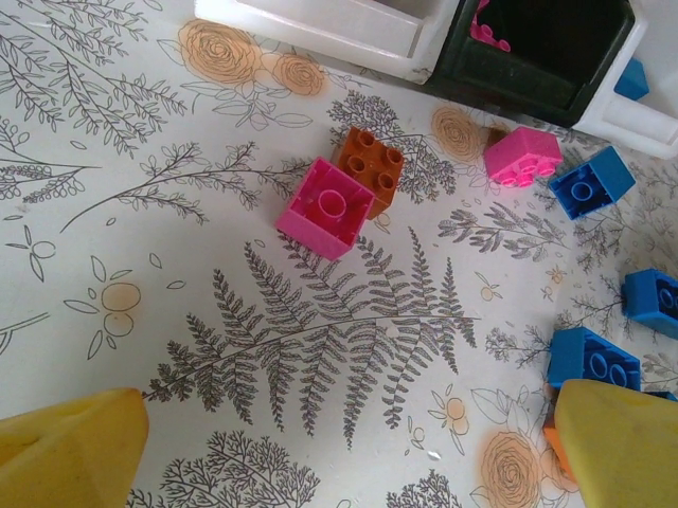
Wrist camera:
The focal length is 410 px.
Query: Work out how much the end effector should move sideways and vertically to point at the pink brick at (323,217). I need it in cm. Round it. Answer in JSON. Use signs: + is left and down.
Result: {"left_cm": 1, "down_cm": -1}
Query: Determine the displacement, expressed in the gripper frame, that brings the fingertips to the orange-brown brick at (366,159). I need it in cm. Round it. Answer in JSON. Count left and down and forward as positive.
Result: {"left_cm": -1, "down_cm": -3, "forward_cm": 13}
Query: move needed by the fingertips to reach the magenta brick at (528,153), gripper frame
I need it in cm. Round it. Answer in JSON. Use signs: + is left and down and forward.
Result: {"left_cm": -10, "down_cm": -2, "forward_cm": 17}
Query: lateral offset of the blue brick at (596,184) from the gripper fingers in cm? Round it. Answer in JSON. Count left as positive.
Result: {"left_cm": -17}
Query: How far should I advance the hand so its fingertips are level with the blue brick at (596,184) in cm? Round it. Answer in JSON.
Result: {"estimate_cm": 19}
